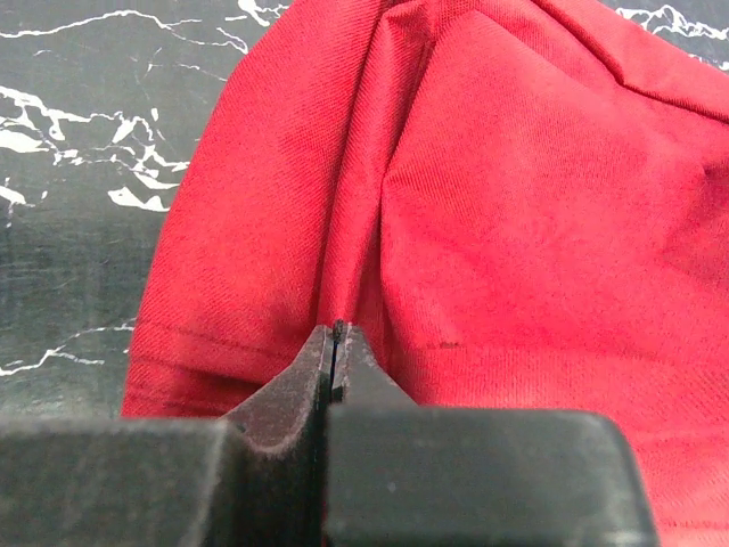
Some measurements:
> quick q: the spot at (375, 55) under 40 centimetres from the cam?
yes
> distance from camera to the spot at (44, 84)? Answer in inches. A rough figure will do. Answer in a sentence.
Measured from the camera, the spot at (44, 84) is 9 inches away.
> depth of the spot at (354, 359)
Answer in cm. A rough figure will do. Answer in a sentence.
The estimated depth of the spot at (354, 359) from the camera is 11 centimetres.
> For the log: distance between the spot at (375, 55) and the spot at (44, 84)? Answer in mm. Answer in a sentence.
The actual distance between the spot at (375, 55) and the spot at (44, 84) is close to 150 millimetres.
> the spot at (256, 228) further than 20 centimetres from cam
no
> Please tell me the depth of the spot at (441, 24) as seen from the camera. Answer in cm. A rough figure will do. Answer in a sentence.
The spot at (441, 24) has a depth from the camera of 20 centimetres.
